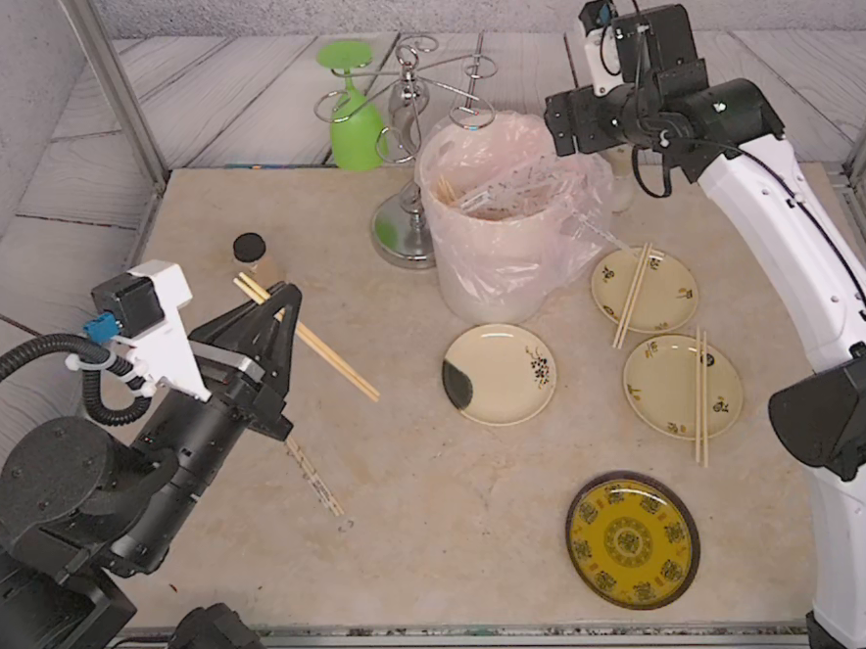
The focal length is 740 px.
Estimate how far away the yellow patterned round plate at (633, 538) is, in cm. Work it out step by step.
Edge pixels: (588, 583), (678, 493)
True size ≈ 14.8 cm
Apparent size = √((678 - 588)² + (583 - 493)²) = 127 px
Depth = focal length · true size / apparent size = 740 · 14.8 / 127 = 86.2 cm
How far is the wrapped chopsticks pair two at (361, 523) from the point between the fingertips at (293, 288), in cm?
43.2
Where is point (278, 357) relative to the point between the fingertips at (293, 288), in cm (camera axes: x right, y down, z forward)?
-0.6, 4.9, -2.1
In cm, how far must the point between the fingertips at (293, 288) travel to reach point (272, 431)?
11.0
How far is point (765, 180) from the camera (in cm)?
56.4
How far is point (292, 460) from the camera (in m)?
0.913
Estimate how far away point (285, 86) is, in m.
1.143
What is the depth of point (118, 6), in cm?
104.4
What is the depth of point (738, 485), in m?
0.890
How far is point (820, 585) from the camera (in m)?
0.652
